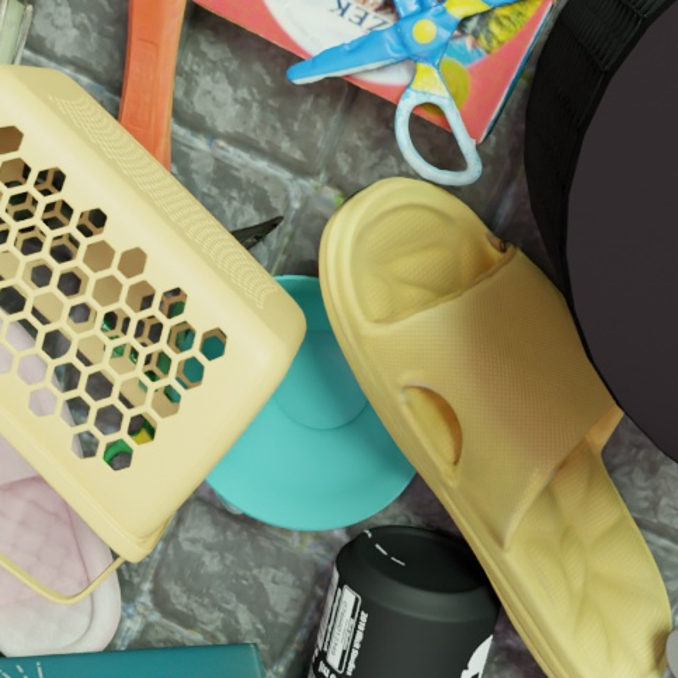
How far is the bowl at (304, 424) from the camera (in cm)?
60.8
